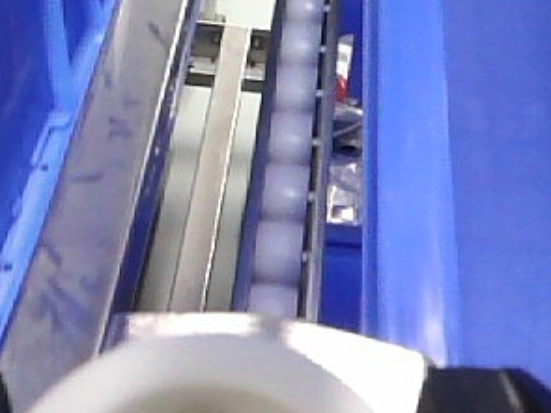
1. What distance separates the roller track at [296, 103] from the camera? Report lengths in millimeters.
about 487 mm
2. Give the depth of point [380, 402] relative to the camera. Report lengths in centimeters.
about 10.6 cm
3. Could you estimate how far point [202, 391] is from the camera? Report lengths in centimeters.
about 9.2 cm
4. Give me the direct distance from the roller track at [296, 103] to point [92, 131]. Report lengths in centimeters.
about 13.2 cm
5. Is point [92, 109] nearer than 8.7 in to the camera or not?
no
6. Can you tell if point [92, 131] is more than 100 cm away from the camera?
no
